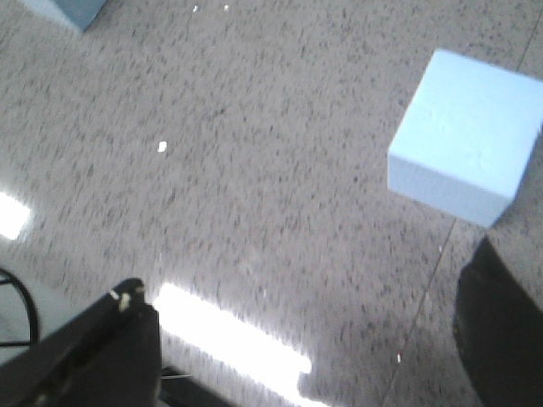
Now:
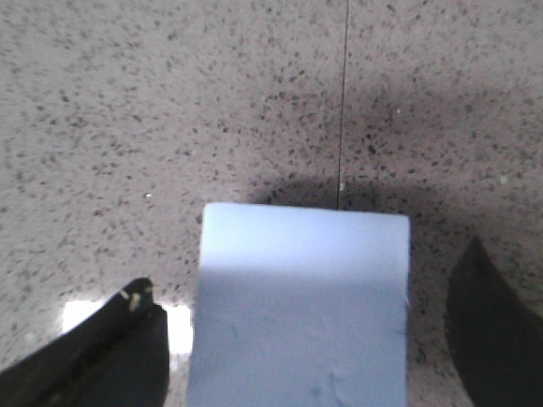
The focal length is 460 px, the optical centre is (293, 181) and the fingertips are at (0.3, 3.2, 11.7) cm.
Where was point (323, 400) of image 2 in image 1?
[471, 163]
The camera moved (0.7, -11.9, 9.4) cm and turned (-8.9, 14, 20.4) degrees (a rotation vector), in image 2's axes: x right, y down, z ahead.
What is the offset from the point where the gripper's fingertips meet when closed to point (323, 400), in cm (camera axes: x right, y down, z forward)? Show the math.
Same point in image 1: (471, 163)
Lens distortion: small
Without the rotation = (471, 163) rotated by (8.9, -14, -20.4) degrees = (327, 55)
Shift in y = 55 - 400 = -345 px
Pixels from centre = 55 - 181 = -126 px
Depth = (focal length * move down - pixels from centre * move ahead) / shift = (460 * (-11.9) - (-126) * 9.4) / (-345) = (-5474 - (-1184.4)) / (-345) = -4289.6 / (-345) = 12.4 cm
Right of the camera = (x - centre x) * depth / focal length = (323 - 293) * 12.4 / 460 = 0.8 cm
Down from the camera = (y - centre y) * depth / focal length = (400 - 181) * 12.4 / 460 = 5.9 cm
Offset = (right, down, depth) - fingertips = (0.8, 5.9, 12.4) - (0.3, 3.2, 11.7) = (0.5, 2.7, 0.7) cm
Between the fingers? no
